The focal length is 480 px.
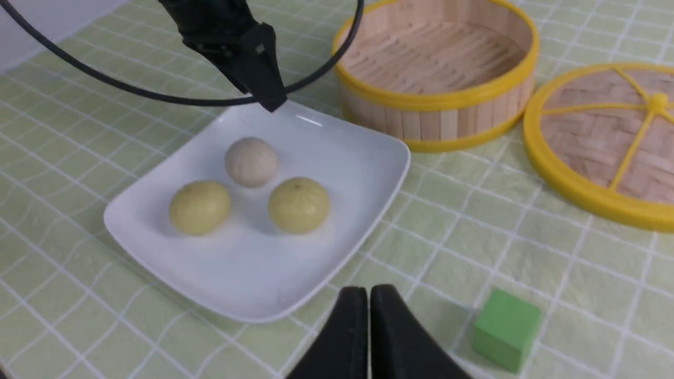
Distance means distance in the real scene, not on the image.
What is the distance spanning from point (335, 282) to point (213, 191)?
14.7 cm

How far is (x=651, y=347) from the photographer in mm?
329

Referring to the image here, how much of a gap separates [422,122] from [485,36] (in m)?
0.19

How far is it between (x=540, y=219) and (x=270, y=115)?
316mm

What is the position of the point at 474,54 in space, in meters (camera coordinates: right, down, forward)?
(0.147, -0.166, 0.552)

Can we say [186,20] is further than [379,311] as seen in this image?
Yes

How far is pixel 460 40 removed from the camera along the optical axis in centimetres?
57.7

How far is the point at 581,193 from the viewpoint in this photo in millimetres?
414

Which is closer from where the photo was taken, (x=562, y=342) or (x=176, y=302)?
(x=562, y=342)

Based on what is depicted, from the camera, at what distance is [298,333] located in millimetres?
370

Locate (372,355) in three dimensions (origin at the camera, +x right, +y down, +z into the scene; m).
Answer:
(0.005, 0.034, 0.104)

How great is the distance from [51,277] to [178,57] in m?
0.38

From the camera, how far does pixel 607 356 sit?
0.33 meters

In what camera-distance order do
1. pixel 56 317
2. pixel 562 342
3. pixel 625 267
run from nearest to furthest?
pixel 562 342 < pixel 625 267 < pixel 56 317

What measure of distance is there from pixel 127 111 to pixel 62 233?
202 millimetres

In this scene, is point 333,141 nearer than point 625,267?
No

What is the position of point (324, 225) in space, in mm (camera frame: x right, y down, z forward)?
(-21, 24, 440)

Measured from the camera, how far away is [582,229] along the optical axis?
1.321 ft

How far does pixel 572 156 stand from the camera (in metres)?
0.44

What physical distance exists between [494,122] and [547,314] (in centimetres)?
20.3

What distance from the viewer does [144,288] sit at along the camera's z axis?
1.376 feet

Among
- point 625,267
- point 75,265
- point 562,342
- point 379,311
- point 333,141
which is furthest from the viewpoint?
point 333,141

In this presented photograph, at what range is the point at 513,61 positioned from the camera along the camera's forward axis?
520mm
